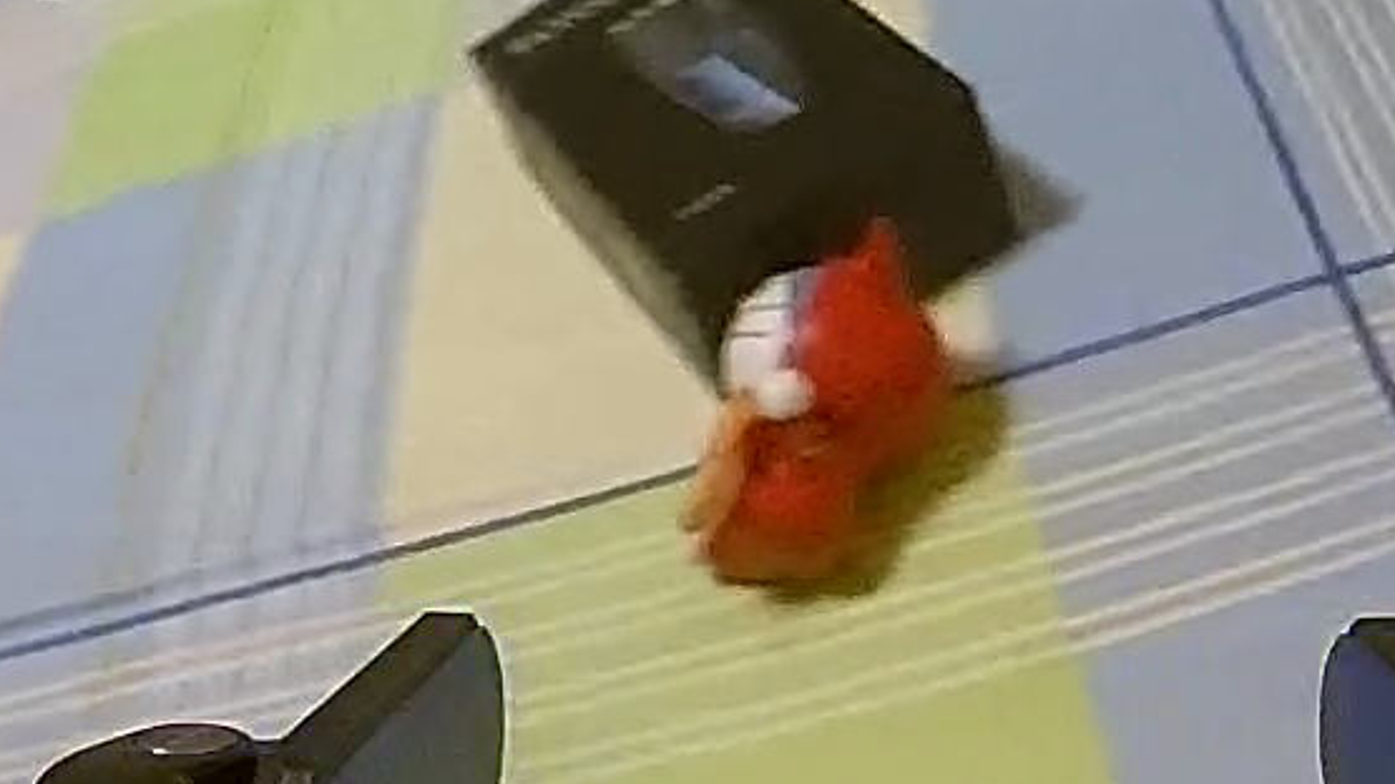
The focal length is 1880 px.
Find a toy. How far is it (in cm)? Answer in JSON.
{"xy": [840, 375], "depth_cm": 36.3}
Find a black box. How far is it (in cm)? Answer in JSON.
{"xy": [700, 104], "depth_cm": 42.8}
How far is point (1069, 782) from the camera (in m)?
0.325
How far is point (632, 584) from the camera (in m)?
0.386
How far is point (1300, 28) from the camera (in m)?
0.467
